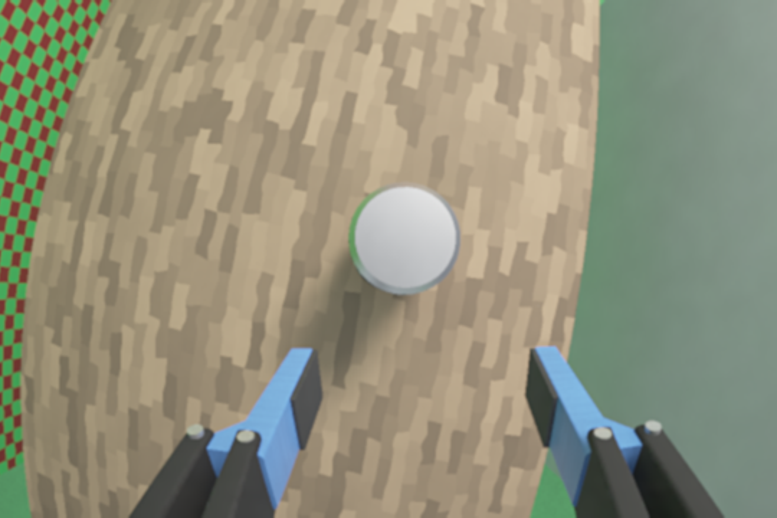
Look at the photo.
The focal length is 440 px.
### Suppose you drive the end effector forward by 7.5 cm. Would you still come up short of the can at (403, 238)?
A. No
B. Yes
B

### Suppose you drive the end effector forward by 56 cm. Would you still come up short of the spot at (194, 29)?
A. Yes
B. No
B

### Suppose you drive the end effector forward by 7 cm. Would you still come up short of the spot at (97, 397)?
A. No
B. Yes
B

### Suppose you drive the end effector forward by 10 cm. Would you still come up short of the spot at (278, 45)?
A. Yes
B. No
A

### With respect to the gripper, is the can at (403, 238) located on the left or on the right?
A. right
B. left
B

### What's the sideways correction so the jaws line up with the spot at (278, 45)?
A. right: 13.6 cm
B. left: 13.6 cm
B

